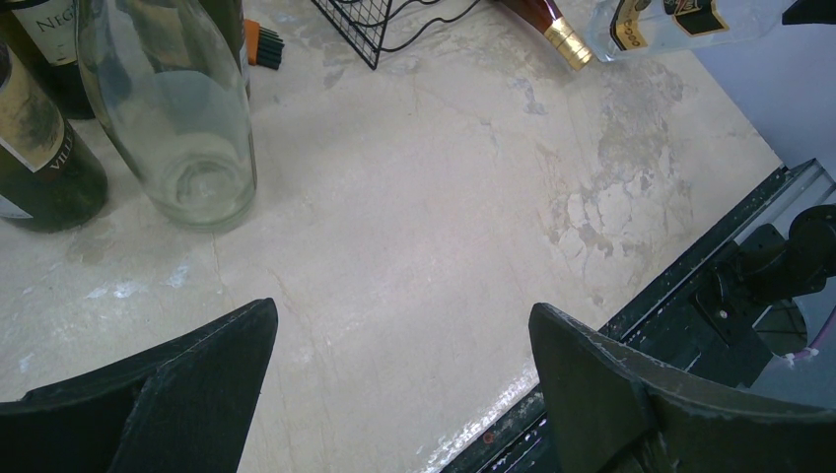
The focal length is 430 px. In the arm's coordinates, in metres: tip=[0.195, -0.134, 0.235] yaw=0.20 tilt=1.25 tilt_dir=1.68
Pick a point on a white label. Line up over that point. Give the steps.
White label: pixel (47, 19)
Where the gripper would land: (336, 370)
Error right in the image ≈ -0.213 m
Error up in the image ≈ 0.198 m
Image right, in the arm's axes = (cos(yaw), sin(yaw)) = (cos(0.20), sin(0.20)) = (0.980, 0.199)
Image up, in the arm's axes = (-sin(yaw), cos(yaw)) = (-0.199, 0.980)
Move = error right * image right + error up * image up = -0.213 * (0.980, 0.199) + 0.198 * (-0.199, 0.980) = (-0.248, 0.152) m
Target = tip + move = (0.195, -0.134) + (-0.248, 0.152) = (-0.053, 0.018) m
Distance to move = sqrt((-0.248)^2 + 0.152^2) = 0.291 m
Lined up already (within 0.02 m)? 0.291 >= 0.02, so no
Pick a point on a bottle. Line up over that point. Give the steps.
Bottle: pixel (53, 181)
Where the gripper would land: (336, 370)
Error right in the image ≈ -0.200 m
Error up in the image ≈ 0.103 m
Image right, in the arm's axes = (cos(yaw), sin(yaw)) = (cos(0.20), sin(0.20)) = (0.980, 0.199)
Image up, in the arm's axes = (-sin(yaw), cos(yaw)) = (-0.199, 0.980)
Move = error right * image right + error up * image up = -0.200 * (0.980, 0.199) + 0.103 * (-0.199, 0.980) = (-0.216, 0.061) m
Target = tip + move = (0.195, -0.134) + (-0.216, 0.061) = (-0.021, -0.073) m
Distance to move = sqrt((-0.216)^2 + 0.061^2) = 0.224 m
Lined up already (within 0.02 m)? 0.224 >= 0.02, so no
